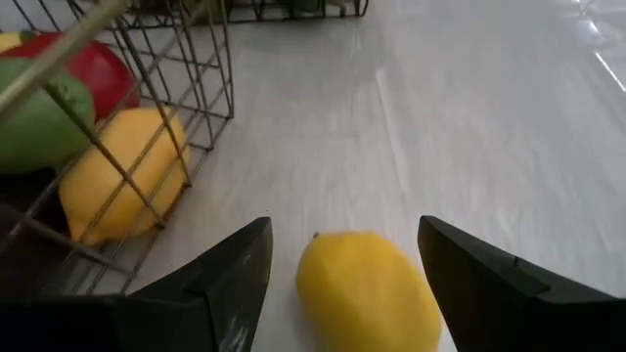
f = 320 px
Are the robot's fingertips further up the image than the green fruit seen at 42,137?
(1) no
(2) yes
(1) no
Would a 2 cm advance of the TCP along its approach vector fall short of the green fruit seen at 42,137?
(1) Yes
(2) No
(1) Yes
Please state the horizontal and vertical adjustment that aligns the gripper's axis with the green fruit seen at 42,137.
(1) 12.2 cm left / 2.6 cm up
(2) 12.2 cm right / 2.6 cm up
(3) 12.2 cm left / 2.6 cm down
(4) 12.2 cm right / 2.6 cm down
(1) 12.2 cm left / 2.6 cm up
